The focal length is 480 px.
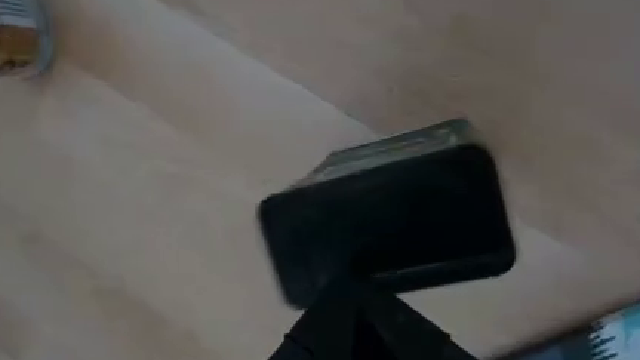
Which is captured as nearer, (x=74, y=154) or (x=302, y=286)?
(x=302, y=286)

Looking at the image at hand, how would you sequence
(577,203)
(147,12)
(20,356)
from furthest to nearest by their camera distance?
1. (20,356)
2. (147,12)
3. (577,203)

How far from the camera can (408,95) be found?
0.18 m

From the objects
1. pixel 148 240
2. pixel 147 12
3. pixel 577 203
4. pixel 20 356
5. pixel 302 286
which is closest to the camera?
pixel 302 286

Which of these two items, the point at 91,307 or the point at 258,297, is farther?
the point at 91,307

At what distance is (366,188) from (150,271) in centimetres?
15.3

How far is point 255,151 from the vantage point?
201mm

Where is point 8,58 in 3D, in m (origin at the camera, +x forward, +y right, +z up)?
(0.196, -0.128, 0.050)

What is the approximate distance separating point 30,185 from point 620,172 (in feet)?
0.84

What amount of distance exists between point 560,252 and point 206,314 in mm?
153

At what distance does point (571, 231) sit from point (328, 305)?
0.419 feet

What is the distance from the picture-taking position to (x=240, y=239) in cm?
21.0

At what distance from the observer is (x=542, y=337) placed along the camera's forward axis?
0.18m

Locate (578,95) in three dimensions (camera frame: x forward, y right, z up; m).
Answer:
(0.168, 0.088, 0.029)

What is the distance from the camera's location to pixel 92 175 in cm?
22.3

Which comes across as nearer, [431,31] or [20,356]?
[431,31]

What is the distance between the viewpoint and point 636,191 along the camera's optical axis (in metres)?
0.17

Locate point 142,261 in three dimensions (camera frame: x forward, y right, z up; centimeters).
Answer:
(22.5, -8.5, -3.9)

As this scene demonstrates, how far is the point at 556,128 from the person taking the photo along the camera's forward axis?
17.1 cm

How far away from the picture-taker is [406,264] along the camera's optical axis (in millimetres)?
109

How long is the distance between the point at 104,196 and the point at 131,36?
0.07 metres

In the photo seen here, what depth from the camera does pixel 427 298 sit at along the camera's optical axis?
194 millimetres
